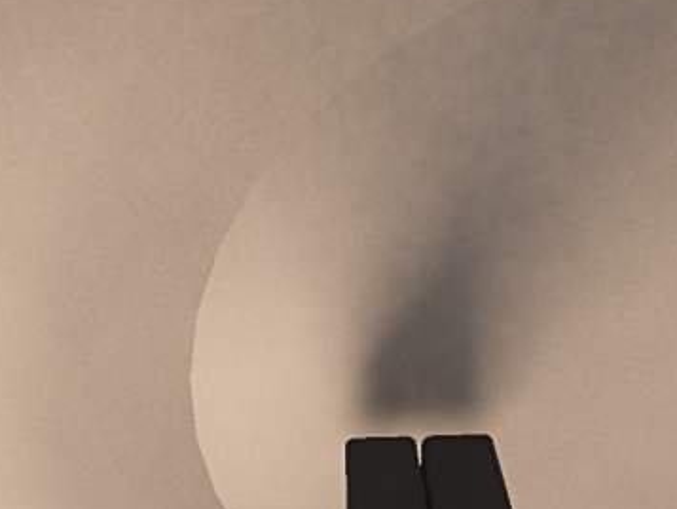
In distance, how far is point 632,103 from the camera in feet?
0.287

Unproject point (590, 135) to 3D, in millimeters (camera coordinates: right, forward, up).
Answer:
(31, 89, 15)

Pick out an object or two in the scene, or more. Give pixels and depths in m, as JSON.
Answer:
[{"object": "plate", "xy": [378, 211], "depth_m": 0.093}]

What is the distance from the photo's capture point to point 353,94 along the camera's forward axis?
8.6 centimetres

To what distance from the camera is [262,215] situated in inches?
3.64

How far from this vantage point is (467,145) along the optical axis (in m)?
0.089

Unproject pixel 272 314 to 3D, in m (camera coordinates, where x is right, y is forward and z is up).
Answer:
(-0.009, 0.099, -0.008)

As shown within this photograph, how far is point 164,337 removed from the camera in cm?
9.9

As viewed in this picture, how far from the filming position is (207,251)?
3.70 inches

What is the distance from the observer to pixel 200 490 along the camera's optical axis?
113 mm

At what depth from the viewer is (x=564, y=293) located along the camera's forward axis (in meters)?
0.099
